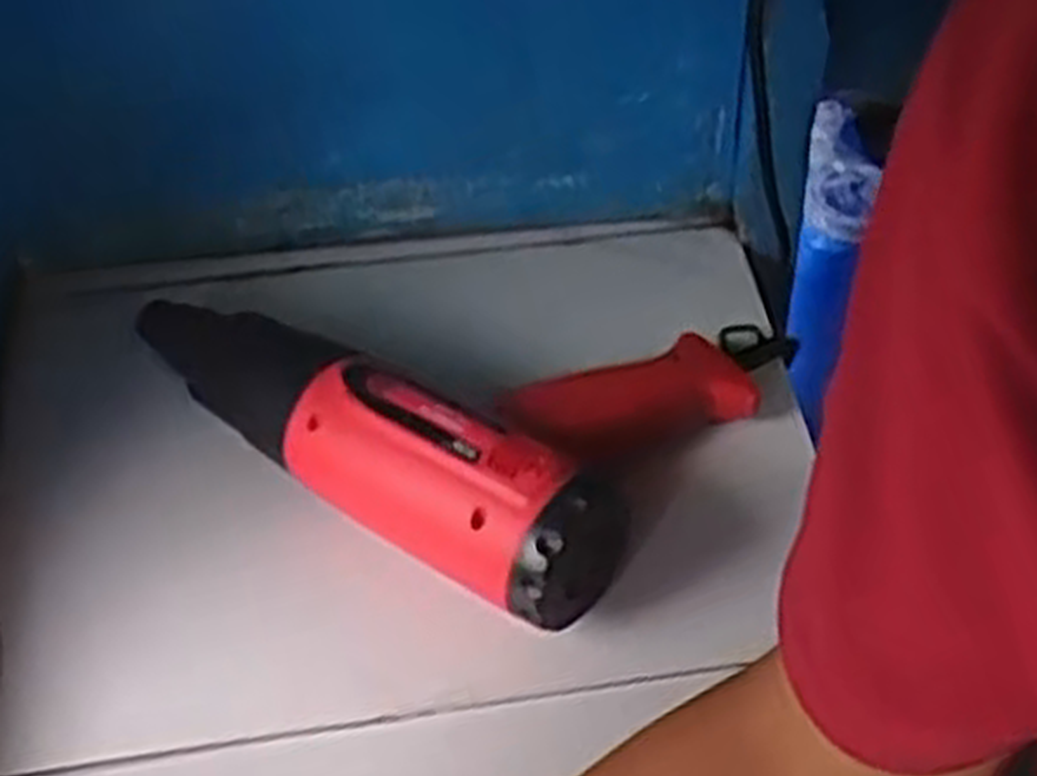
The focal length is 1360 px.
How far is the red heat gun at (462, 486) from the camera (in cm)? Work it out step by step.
Opposite edges: (136, 318), (789, 355)
Real size ≈ 33.2 cm
Apparent size = √((789 - 136)² + (355 - 318)²) = 654 px
Distance = focal length · real size / apparent size = 1360 · 33.2 / 654 = 69.0 cm
